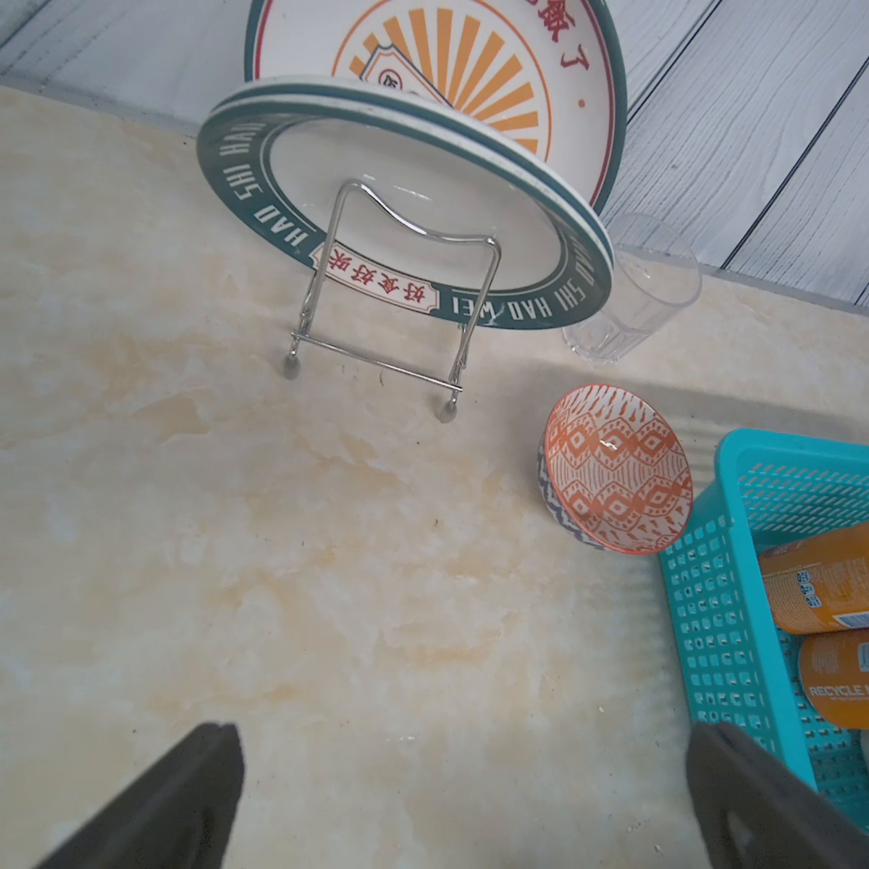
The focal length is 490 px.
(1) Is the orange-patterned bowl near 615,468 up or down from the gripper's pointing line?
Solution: Shift down.
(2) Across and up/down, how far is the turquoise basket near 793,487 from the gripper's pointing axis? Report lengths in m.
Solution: Shift 0.248 meters to the right and 0.087 meters down.
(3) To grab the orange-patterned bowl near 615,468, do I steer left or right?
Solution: The answer is right.
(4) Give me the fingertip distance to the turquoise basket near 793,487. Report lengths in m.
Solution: It's 0.358 meters.
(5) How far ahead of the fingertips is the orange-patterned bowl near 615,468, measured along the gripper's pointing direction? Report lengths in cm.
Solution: About 26.9 centimeters.
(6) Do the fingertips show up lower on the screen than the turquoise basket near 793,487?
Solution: Yes.
